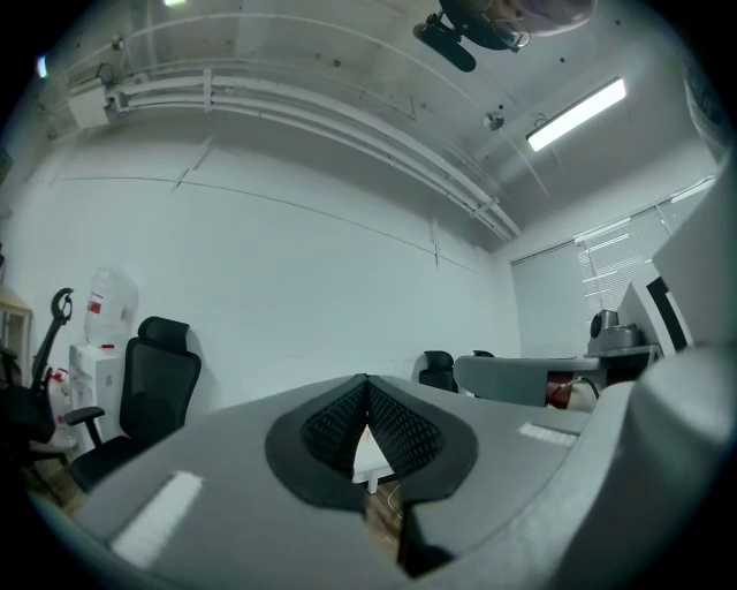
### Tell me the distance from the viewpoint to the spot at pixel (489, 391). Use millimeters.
86 millimeters

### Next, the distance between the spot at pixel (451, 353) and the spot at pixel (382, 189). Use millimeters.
1886 millimeters

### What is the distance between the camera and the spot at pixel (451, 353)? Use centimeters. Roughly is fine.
158 centimeters

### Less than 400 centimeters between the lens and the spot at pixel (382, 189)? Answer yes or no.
yes

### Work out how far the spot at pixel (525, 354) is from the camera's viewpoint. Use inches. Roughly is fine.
73 inches

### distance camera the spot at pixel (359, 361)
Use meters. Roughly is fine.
1.17 meters

